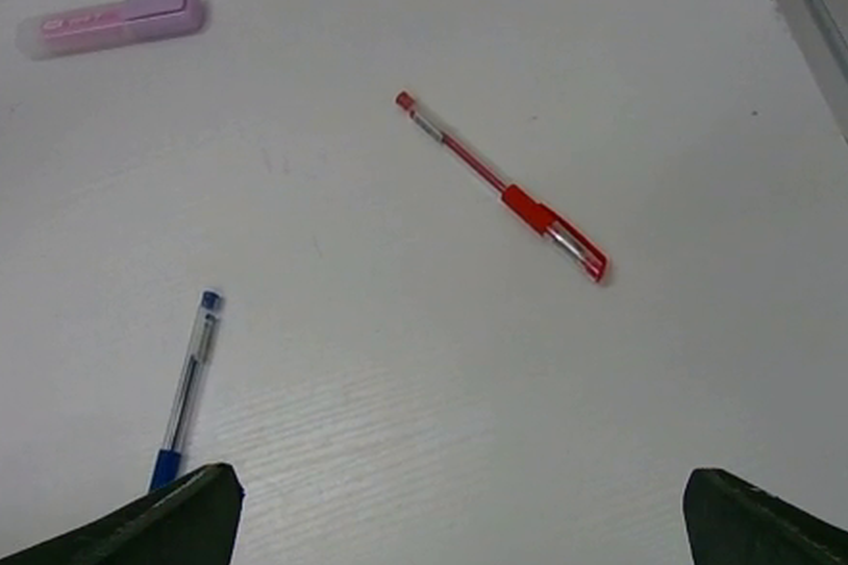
[request] To make space for a caption beside the red pen near 537,216, away from the blue pen near 170,452, should the image be padded on the right or left edge?
[reply] Right
[request] A puck slides from the blue pen near 170,452 horizontally toward the left border of the image. Will it go over the image's central vertical line?
[reply] No
[request] Trimming the image upward from its lower edge, which of the red pen near 537,216 or the blue pen near 170,452 is the first to be trimmed off?
[reply] The blue pen
